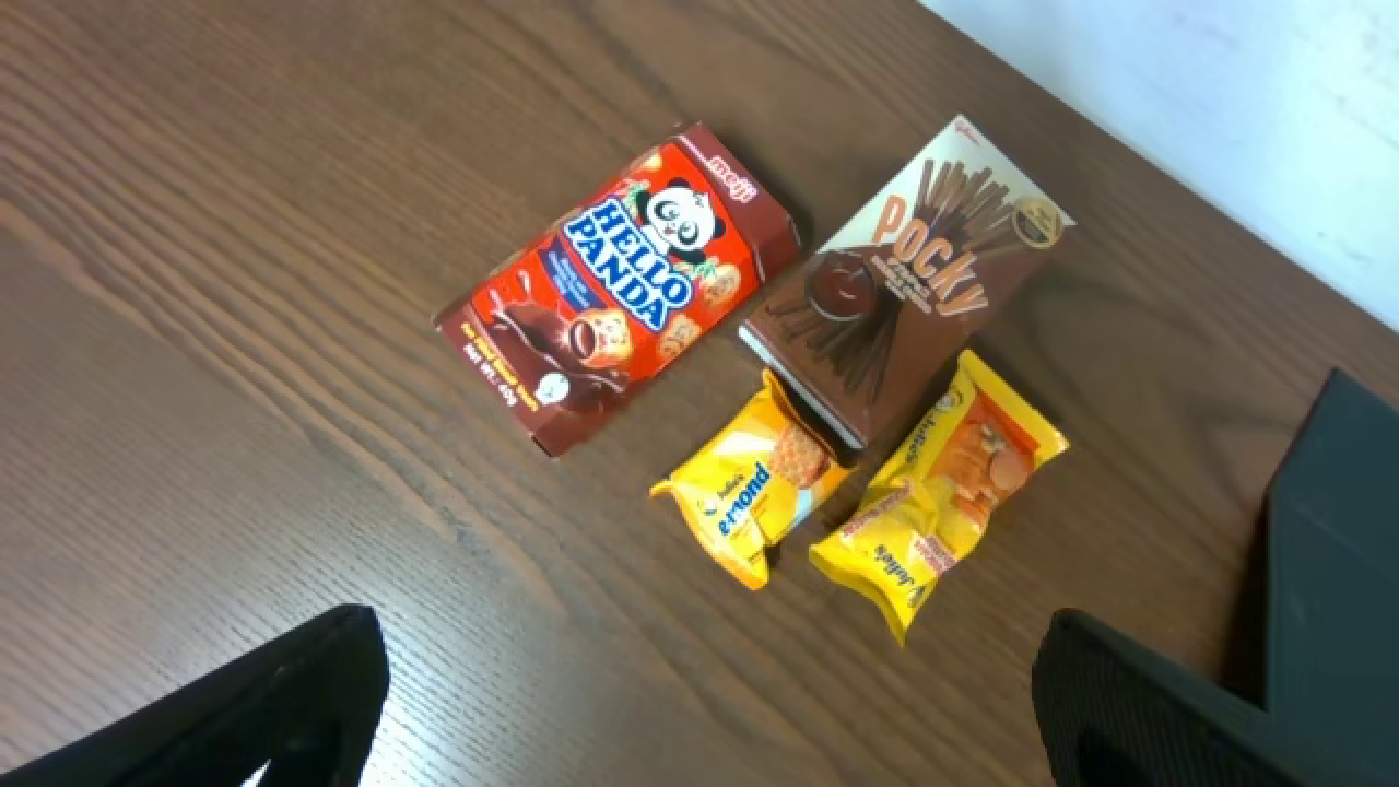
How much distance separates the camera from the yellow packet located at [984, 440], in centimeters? 31cm
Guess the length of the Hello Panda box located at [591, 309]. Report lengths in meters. 0.14m
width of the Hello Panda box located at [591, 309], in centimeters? 7cm
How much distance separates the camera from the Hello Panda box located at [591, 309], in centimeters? 29cm
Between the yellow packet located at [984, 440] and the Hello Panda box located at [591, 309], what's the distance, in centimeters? 18cm
